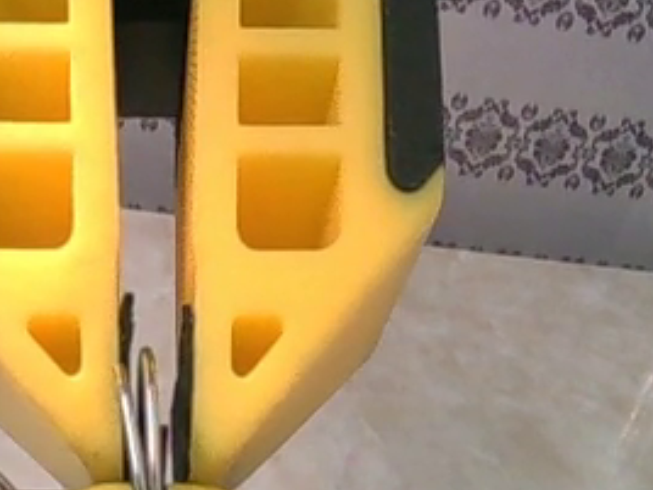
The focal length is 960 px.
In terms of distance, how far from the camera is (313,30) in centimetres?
10.3

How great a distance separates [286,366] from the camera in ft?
0.312

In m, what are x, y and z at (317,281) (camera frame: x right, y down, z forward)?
(-0.001, 0.004, 0.097)

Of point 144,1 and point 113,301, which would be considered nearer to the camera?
point 113,301

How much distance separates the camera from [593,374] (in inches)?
26.49

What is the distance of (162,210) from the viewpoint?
76.7 cm

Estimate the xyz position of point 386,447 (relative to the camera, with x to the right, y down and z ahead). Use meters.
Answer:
(0.030, 0.110, 0.548)

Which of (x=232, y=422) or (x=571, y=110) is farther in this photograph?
(x=571, y=110)

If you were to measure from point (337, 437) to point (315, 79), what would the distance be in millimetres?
455

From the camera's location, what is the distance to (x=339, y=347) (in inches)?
3.95

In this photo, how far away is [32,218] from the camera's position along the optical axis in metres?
0.099

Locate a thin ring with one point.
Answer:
(152,437)

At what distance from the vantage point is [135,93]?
0.506 feet

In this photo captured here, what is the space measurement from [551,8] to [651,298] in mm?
234

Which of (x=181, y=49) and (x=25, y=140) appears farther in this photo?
(x=181, y=49)

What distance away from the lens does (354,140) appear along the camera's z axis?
0.101 m

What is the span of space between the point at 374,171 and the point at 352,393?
1.604ft

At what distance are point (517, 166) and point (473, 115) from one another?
0.211ft
